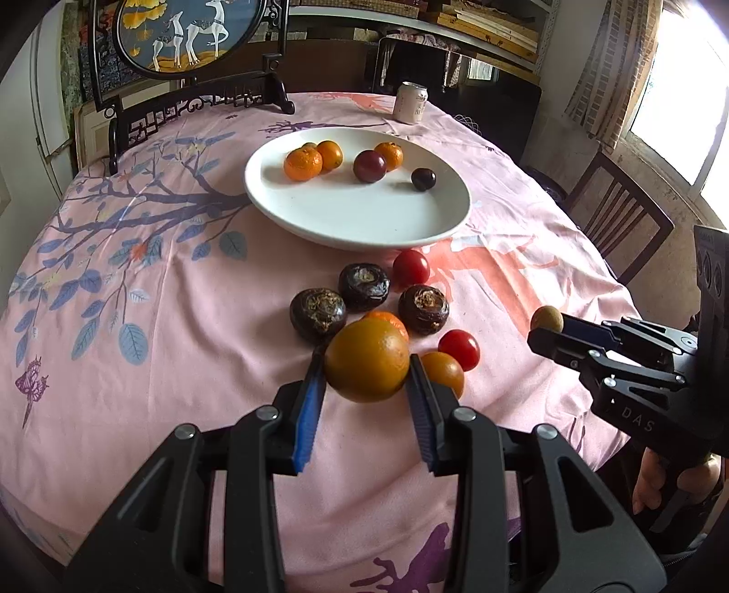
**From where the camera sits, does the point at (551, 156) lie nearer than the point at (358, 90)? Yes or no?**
no

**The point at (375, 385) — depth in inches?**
3.9 in

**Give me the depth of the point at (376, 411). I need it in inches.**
6.7 in

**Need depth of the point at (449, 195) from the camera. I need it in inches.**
12.4 in

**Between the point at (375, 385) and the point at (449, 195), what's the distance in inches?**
11.0 in

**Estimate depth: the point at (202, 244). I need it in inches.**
9.2 in

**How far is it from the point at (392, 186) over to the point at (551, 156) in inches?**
60.2 in

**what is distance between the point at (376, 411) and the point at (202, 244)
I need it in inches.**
8.4 in

